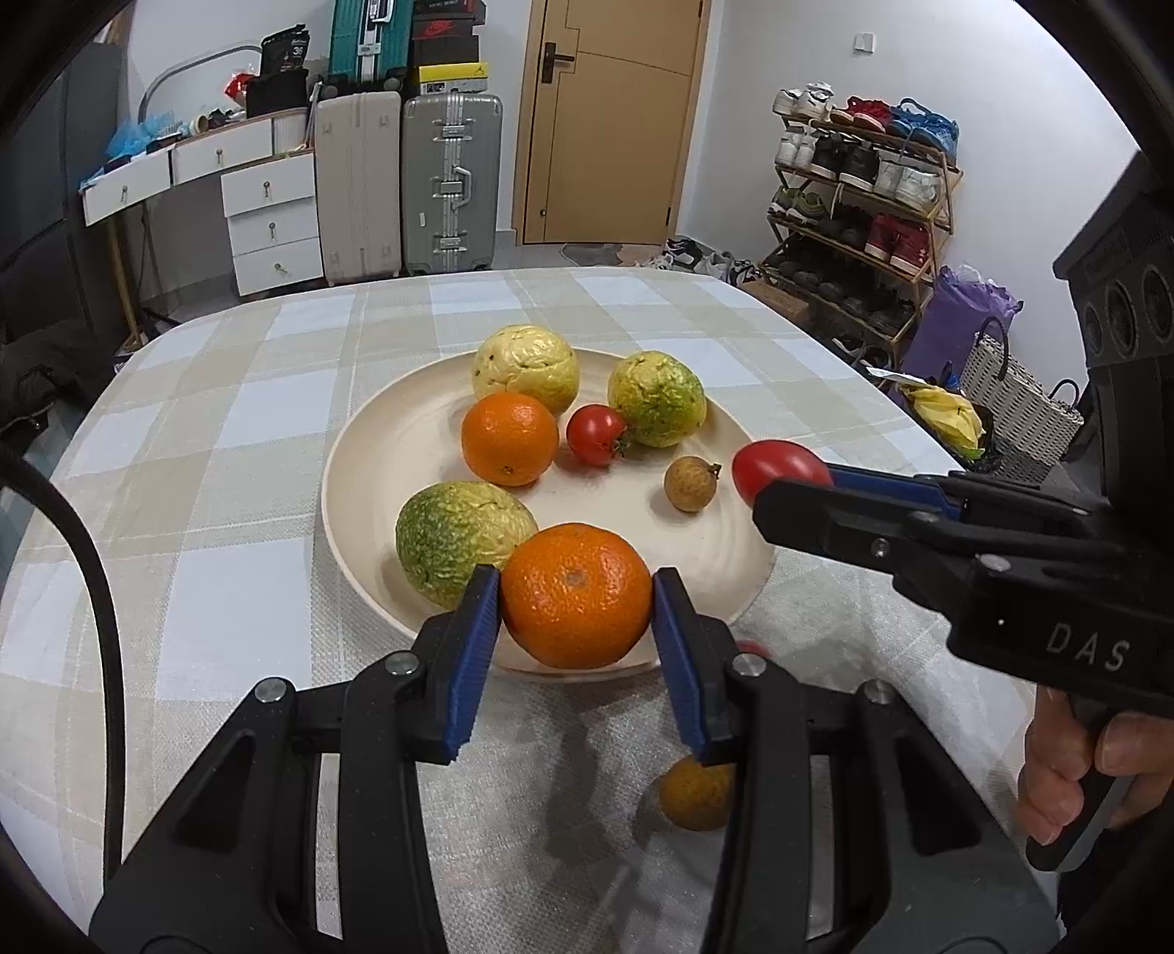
What's the minimum gripper opening that fits around the small brown fruit at [690, 478]?
(A) 2.3 centimetres
(B) 4.7 centimetres
A
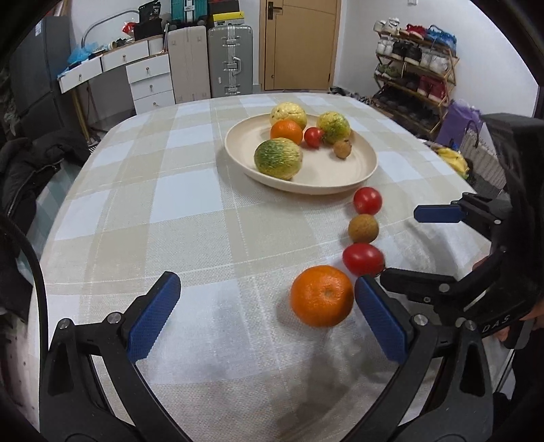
What's the minimum gripper opening that fits around the wrinkled green-yellow fruit at [278, 158]?
(A) 3.3 centimetres
(B) 4.8 centimetres
B
